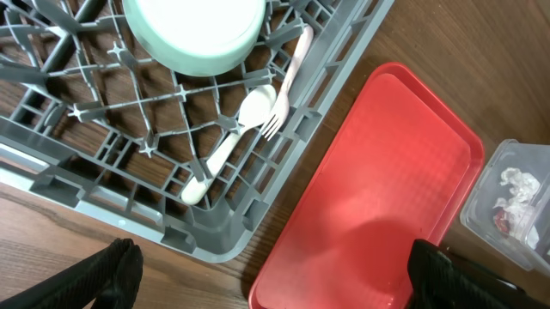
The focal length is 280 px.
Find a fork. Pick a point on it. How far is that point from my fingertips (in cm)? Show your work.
Where the fingertips would meet: pixel (272, 253), depth ≈ 9.5 cm
Fork: pixel (288, 77), depth ≈ 30.5 cm
Ahead = object depth - fingertip depth = 30.5 - 9.5 = 21.0 cm
Right of the fingertips ≈ 1.5 cm
Down from the fingertips ≈ -11.9 cm
Total distance = √(ahead² + right² + down²) = √(21.0² + 1.5² + (-11.9)²) = 24.2 cm
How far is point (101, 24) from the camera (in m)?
0.26
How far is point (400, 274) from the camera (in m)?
0.48
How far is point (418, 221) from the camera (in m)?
0.47
